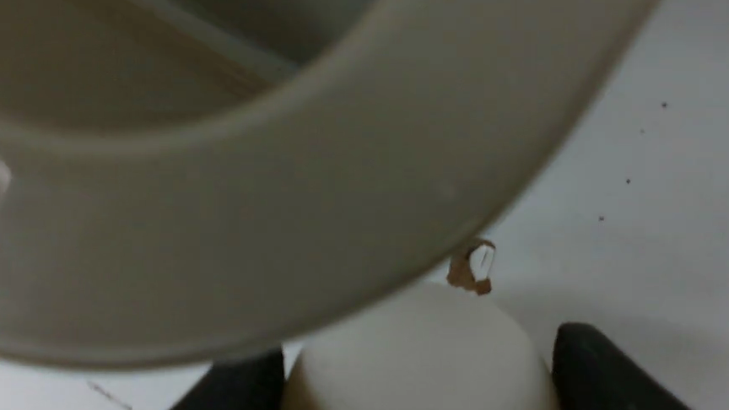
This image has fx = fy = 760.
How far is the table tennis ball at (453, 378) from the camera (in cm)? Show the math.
Real size ≈ 3.5 cm
Edge pixels: (289, 378), (550, 378)
Size in pixels = 550 − 289 = 261 px
Distance = focal length × real size ÷ size in pixels = 760 × 3.5 ÷ 261 = 10.2 cm
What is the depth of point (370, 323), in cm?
10.1
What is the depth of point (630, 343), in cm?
13.2
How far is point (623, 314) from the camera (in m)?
0.13
